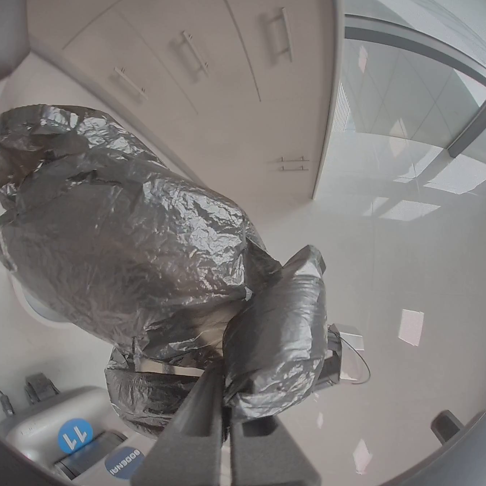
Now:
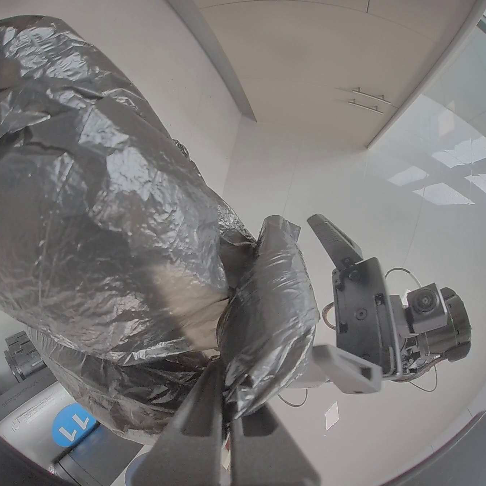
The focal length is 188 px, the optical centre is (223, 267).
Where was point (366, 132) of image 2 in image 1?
[306, 186]
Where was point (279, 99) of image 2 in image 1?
[231, 179]
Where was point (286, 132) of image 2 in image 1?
[245, 202]
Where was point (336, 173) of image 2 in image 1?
[291, 227]
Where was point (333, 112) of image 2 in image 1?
[275, 179]
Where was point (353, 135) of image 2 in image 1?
[298, 192]
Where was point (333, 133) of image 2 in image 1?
[282, 194]
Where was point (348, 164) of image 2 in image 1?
[300, 217]
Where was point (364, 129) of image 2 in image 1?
[303, 185]
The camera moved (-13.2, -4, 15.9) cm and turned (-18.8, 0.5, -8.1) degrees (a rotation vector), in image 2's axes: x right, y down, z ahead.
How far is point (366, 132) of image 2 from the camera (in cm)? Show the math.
In image 1: (306, 186)
Lens distortion: too large to triangulate
Estimated depth ≈ 64.7 cm
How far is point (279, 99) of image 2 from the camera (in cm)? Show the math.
In image 1: (231, 179)
Lens distortion: too large to triangulate
Estimated depth ≈ 68.8 cm
